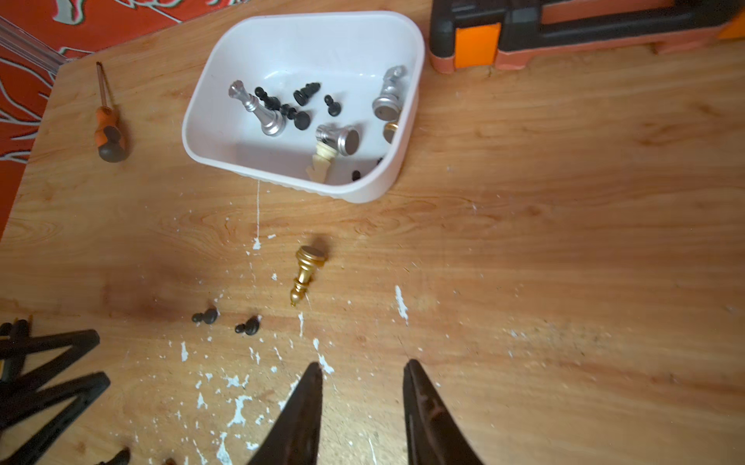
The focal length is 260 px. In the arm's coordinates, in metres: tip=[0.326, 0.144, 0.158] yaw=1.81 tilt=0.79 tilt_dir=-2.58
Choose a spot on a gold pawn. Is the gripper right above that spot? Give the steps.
Gold pawn: at (311, 259)
Spot straight below the gripper: (416, 336)
Offset right in the image ~ -0.092 m
Offset up in the image ~ 0.063 m
Image right, in the arm's axes = (cos(yaw), sin(yaw)) = (cos(1.81), sin(1.81)) = (-0.237, 0.972)
Image up, in the arm's axes = (-sin(yaw), cos(yaw)) = (-0.972, -0.237)
Move = offset right * image right + offset up * image up = -0.092 * (-0.237, 0.972) + 0.063 * (-0.972, -0.237) = (-0.039, -0.104) m
New position = tip + move = (0.326, 0.144) + (-0.039, -0.104) = (0.287, 0.040) m
Distance to move = sqrt((-0.039)**2 + (-0.104)**2) = 0.111 m
Lined up (within 0.02 m)? 0.111 >= 0.02, so no
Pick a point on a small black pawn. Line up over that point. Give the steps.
Small black pawn: at (335, 107)
Spot straight below the gripper: (416, 336)
Offset right in the image ~ -0.080 m
Offset up in the image ~ 0.228 m
Image right, in the arm's axes = (cos(yaw), sin(yaw)) = (cos(1.81), sin(1.81)) = (-0.237, 0.972)
Image up, in the arm's axes = (-sin(yaw), cos(yaw)) = (-0.972, -0.237)
Move = offset right * image right + offset up * image up = -0.080 * (-0.237, 0.972) + 0.228 * (-0.972, -0.237) = (-0.203, -0.132) m
New position = tip + move = (0.326, 0.144) + (-0.203, -0.132) = (0.123, 0.012) m
Distance to move = sqrt((-0.203)**2 + (-0.132)**2) = 0.242 m
Lined up before the move (within 0.02 m)? 0.242 >= 0.02, so no
